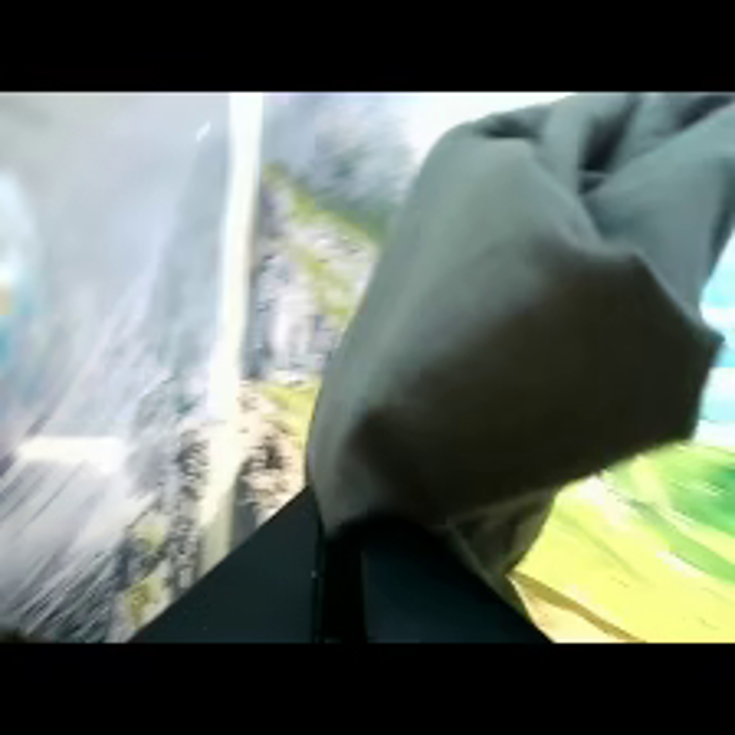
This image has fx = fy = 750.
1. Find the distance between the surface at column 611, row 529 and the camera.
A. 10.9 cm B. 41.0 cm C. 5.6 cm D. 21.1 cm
B
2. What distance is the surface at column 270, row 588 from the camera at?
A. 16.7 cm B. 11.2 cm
B
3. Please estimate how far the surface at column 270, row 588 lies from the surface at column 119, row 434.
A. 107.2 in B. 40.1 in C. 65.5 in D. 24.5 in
D
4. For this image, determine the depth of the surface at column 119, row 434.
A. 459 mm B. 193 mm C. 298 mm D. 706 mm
D
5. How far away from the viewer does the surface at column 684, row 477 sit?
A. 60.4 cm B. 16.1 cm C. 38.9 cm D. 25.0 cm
C
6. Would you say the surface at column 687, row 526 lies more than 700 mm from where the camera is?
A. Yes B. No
B
